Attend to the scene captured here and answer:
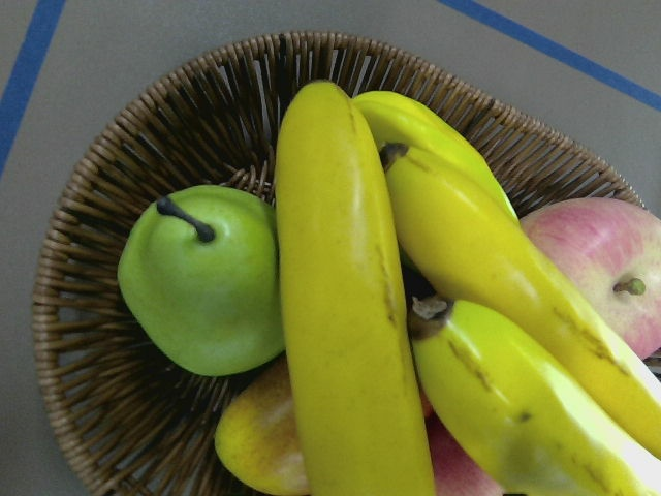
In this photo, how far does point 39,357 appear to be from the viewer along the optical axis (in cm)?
16.6

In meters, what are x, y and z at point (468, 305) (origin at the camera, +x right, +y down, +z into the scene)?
(0.043, 0.018, 0.148)

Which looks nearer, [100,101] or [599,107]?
[100,101]

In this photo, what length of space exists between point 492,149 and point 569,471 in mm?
157

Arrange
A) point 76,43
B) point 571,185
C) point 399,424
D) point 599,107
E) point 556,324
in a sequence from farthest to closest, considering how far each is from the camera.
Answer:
point 599,107 → point 571,185 → point 76,43 → point 556,324 → point 399,424

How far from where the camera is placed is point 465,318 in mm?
143

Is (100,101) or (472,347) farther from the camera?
(100,101)

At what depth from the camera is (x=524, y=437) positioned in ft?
0.448

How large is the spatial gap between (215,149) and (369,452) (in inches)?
5.74

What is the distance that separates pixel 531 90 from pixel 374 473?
24.3cm

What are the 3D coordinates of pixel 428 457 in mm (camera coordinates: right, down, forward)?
(30, 64, 145)

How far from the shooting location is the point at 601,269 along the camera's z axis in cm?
20.1

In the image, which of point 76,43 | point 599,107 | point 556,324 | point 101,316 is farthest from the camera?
point 599,107

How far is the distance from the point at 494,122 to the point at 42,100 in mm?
206

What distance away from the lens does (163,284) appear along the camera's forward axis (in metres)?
0.144

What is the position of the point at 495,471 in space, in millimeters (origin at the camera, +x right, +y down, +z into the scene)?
(51, 70, 147)

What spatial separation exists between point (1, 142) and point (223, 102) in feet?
0.312

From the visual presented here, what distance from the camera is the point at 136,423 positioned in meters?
0.192

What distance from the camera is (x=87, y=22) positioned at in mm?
213

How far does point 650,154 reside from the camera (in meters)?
0.313

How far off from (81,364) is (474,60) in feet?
0.824

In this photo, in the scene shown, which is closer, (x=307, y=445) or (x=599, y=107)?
(x=307, y=445)

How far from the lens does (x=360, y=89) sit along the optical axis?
0.225m
